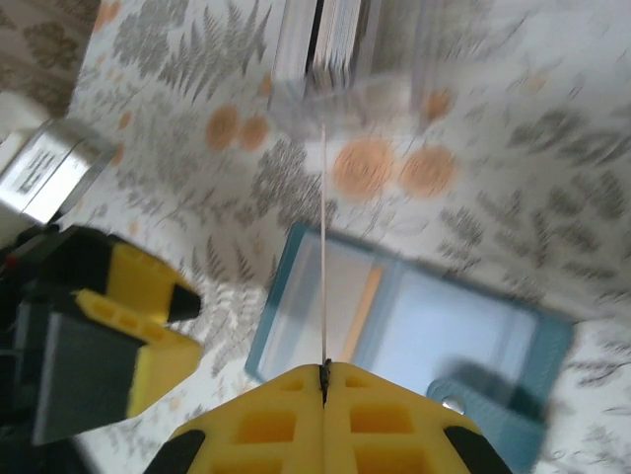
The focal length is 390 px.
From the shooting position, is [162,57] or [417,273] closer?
[417,273]

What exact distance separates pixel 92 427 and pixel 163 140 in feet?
0.92

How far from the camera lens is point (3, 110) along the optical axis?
148 millimetres

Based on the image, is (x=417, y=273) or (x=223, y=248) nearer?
(x=417, y=273)

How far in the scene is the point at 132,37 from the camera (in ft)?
1.49

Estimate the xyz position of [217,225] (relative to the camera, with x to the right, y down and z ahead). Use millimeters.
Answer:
(-80, -9, 304)

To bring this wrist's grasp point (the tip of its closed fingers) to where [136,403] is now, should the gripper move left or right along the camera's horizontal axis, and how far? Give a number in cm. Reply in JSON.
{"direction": "left", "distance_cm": 7.9}

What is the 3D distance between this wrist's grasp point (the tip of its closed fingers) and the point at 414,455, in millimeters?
38

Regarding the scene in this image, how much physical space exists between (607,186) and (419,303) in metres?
0.10

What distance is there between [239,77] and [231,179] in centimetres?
8.9

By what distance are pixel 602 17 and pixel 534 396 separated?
169 millimetres

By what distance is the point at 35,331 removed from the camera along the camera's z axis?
147 mm

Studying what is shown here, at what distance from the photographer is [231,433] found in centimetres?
6.2

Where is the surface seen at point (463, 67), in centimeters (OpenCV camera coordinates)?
(7.8, -9.1, 20.6)

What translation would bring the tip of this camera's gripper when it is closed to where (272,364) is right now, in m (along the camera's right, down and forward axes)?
(-0.029, 0.043, 0.142)

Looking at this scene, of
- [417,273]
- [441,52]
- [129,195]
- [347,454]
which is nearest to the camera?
[347,454]

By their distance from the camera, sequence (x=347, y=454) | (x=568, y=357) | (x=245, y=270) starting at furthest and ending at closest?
(x=245, y=270) > (x=568, y=357) > (x=347, y=454)

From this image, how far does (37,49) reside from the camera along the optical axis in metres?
0.56

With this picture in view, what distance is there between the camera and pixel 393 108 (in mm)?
208

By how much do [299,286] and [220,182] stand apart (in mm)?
127

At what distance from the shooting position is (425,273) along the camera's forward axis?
192 millimetres

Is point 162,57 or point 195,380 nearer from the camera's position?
point 195,380

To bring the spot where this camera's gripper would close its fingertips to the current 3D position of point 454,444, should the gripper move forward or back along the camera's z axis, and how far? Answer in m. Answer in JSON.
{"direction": "back", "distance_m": 0.036}

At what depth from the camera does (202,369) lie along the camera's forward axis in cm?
28.7

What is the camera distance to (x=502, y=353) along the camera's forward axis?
0.543 ft

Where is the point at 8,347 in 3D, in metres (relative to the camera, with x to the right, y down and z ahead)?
(-0.121, 0.043, 0.148)

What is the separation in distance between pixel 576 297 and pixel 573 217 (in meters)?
0.03
